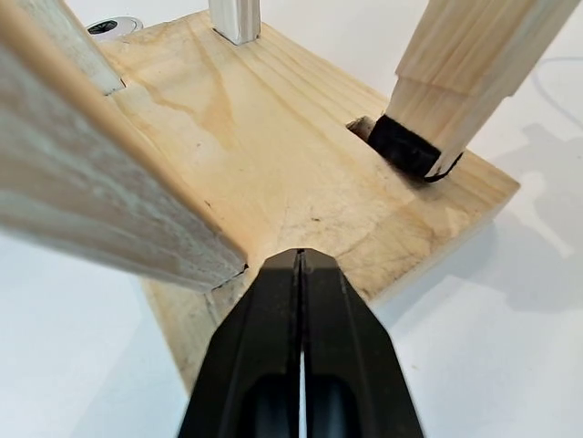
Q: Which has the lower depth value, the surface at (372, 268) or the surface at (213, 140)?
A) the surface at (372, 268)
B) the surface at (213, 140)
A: A
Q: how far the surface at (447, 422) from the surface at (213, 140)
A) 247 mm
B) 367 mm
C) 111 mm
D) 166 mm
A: D
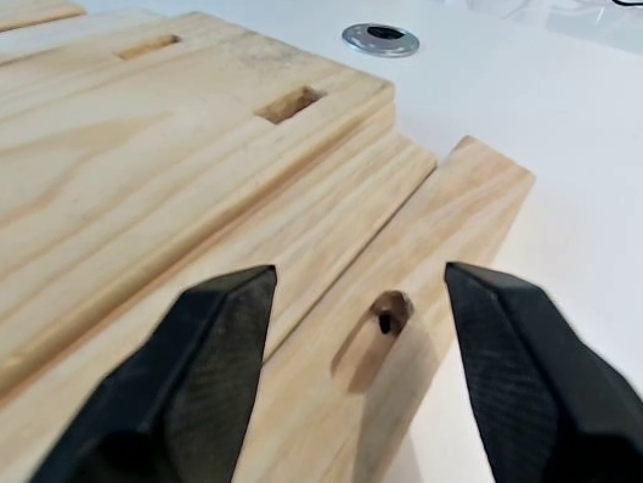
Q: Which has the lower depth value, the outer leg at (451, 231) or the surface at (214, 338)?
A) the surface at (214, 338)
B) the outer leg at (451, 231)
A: A
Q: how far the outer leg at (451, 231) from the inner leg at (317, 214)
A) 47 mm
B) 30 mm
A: A
